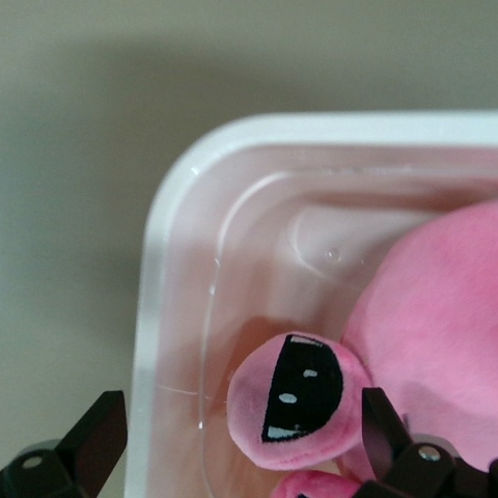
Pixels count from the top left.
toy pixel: column 497, row 331
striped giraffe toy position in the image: not visible
